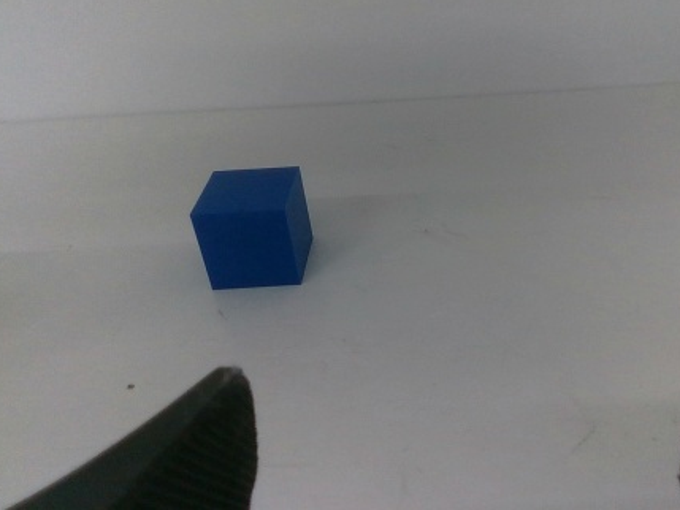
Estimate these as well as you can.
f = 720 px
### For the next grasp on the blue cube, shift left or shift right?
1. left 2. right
1

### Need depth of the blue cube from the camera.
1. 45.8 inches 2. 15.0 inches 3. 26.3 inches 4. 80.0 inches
2

